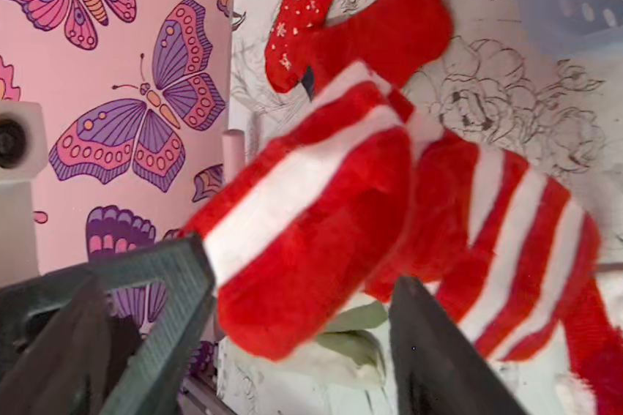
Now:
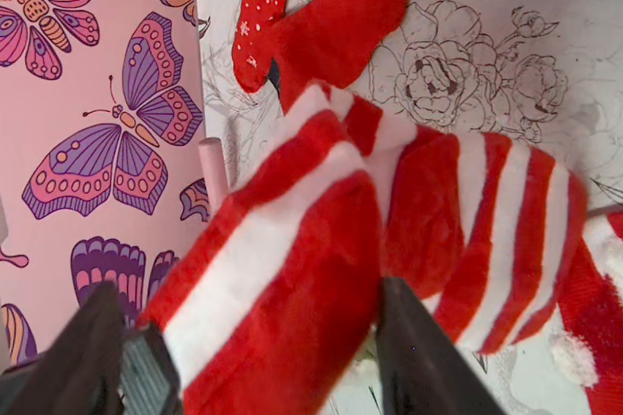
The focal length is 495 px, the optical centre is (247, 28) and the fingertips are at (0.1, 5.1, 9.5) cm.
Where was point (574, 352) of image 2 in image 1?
[577, 392]
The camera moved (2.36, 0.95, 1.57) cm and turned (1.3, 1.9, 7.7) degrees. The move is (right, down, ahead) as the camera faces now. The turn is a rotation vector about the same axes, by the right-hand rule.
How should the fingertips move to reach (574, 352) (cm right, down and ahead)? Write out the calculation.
Same point in image 1: (577, 392)
Lens distortion: small, but non-square pixels can throw off triangulation
Estimated depth ~ 23.1 cm
Right of the camera ~ 15.3 cm
Down from the camera ~ 14.1 cm
Offset = (right, down, depth) - fingertips = (15.3, 14.1, 23.1) - (0.1, 5.1, 9.5) = (15.2, 9.0, 13.6) cm
If I closed now, would that point be between the fingertips? no
